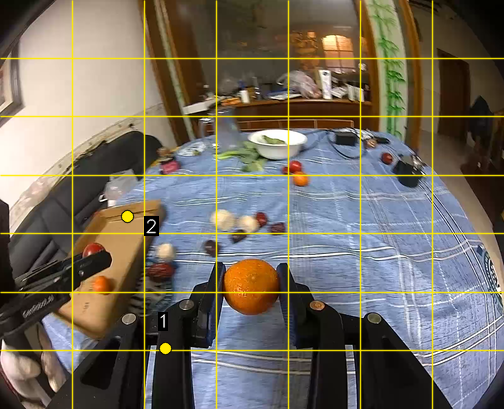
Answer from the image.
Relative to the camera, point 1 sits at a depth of 4.8 centimeters.
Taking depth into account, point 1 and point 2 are 44.7 centimeters apart.
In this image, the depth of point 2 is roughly 40.2 centimeters.
